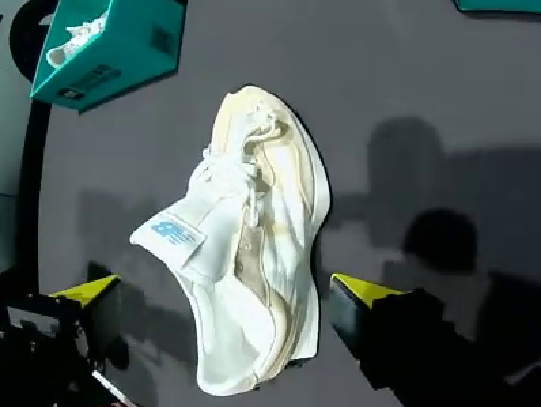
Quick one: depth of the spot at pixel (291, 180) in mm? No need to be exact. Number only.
244

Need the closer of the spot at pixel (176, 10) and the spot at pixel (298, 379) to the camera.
spot at pixel (298, 379)

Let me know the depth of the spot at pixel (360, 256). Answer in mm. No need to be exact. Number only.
263

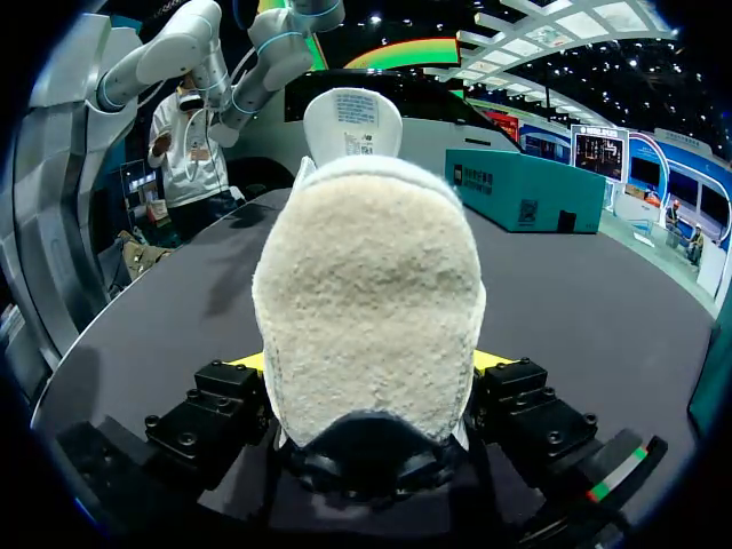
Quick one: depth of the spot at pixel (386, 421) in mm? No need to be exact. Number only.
51

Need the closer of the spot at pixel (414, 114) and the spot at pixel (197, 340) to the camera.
spot at pixel (197, 340)

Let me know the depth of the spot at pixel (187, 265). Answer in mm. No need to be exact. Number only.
291

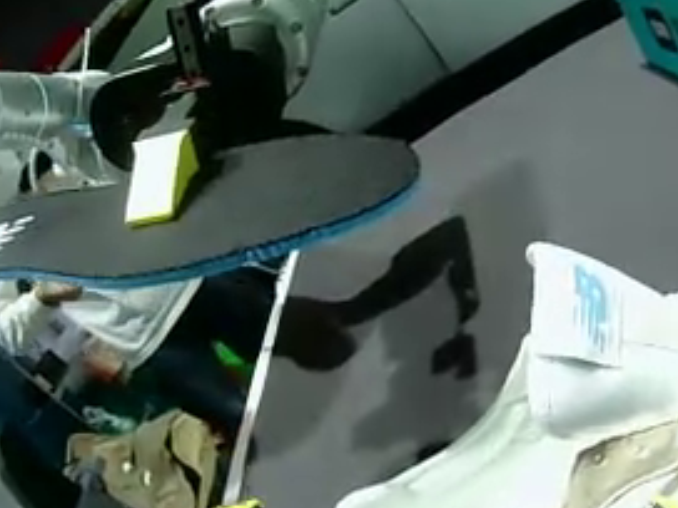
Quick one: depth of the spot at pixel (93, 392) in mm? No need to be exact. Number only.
2175

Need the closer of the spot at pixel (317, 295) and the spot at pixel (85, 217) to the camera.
spot at pixel (85, 217)

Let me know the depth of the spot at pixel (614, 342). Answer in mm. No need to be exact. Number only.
146

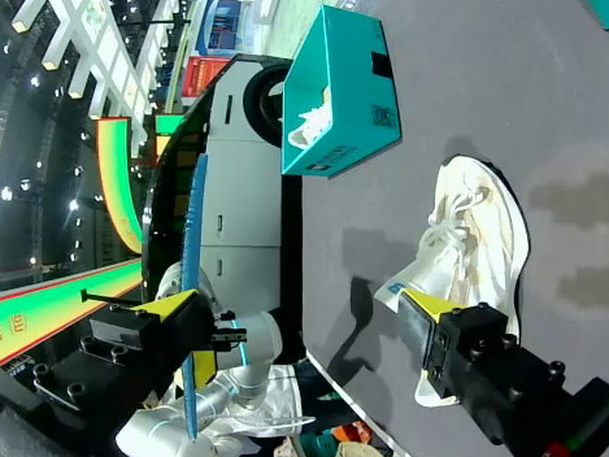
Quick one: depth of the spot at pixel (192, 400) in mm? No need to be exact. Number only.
192

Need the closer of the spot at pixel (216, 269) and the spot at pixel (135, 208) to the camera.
spot at pixel (216, 269)

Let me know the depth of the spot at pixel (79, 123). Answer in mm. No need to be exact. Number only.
4583

